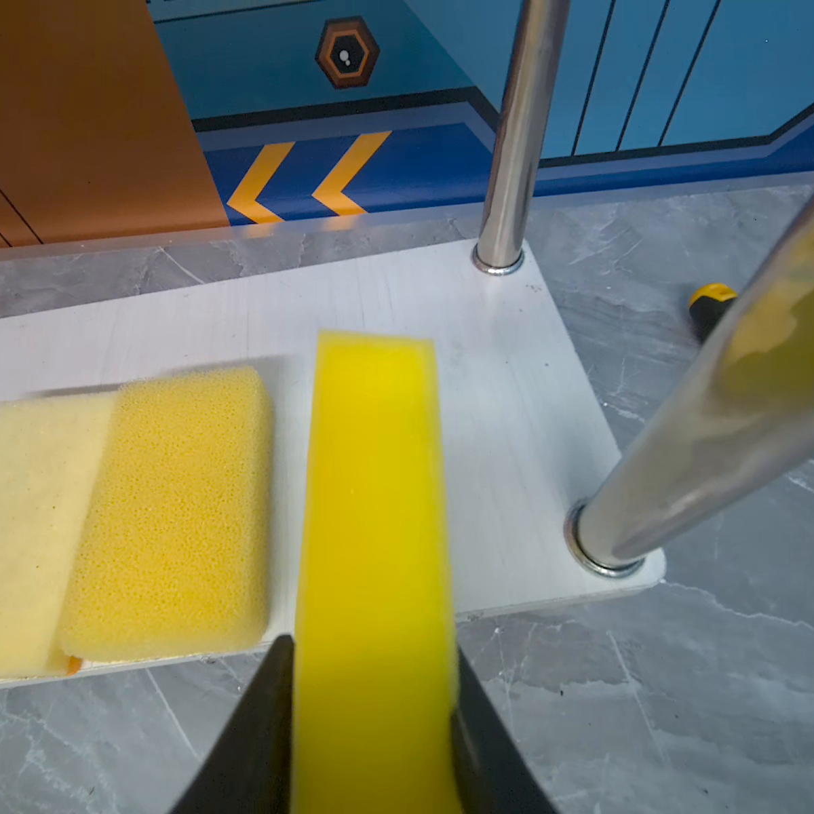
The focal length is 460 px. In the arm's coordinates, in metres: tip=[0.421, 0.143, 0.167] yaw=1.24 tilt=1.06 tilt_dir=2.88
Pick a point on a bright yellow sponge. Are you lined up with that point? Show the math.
Bright yellow sponge: at (375, 494)
Going straight down, the gripper lands at: (357, 655)
Offset right in the image: about 0.007 m
Offset up in the image: about 0.023 m
Image right, in the arm's axes = (cos(yaw), sin(yaw)) = (cos(1.24), sin(1.24)) = (0.325, 0.946)
Image up, in the arm's axes = (-sin(yaw), cos(yaw)) = (-0.946, 0.325)
Move = offset right * image right + offset up * image up = 0.007 * (0.325, 0.946) + 0.023 * (-0.946, 0.325) = (-0.019, 0.014) m
Target = tip + move = (0.421, 0.143) + (-0.019, 0.014) = (0.402, 0.157) m
Distance to move = sqrt((-0.019)^2 + 0.014^2) = 0.024 m
Lined up (within 0.02 m)? 0.024 >= 0.02, so no
